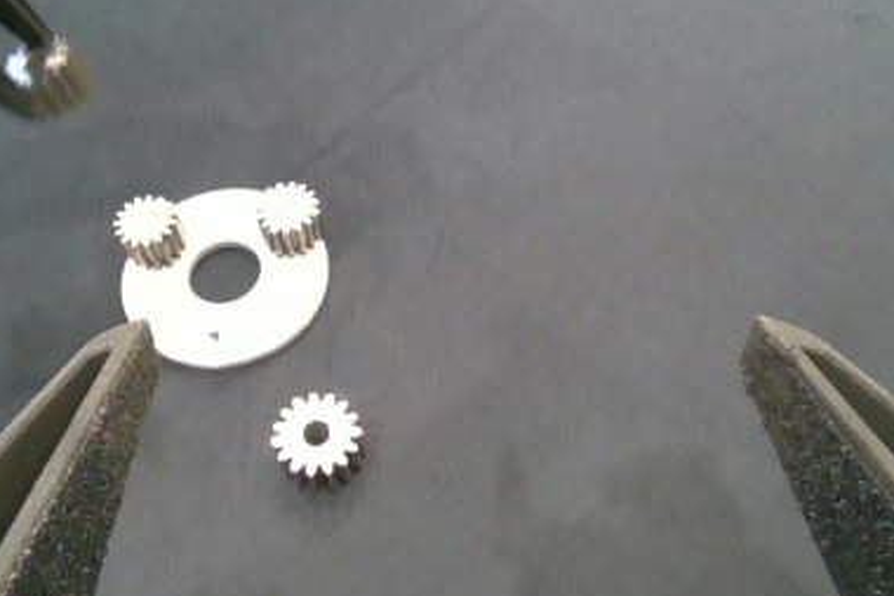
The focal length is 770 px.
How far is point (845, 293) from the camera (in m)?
0.48
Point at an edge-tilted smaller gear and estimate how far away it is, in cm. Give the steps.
Position in the image: (288, 203)
Endpoints: (290, 182), (290, 255)
Span in pixels = 255 - 182 = 73 px
Real span ~ 4.7 cm
Depth = focal length * real span / span in pixels = 770 * 4.7 / 73 = 49.6 cm
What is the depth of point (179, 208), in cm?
52.8
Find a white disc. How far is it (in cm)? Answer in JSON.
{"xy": [231, 333], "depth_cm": 48.6}
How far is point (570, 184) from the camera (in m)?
0.53
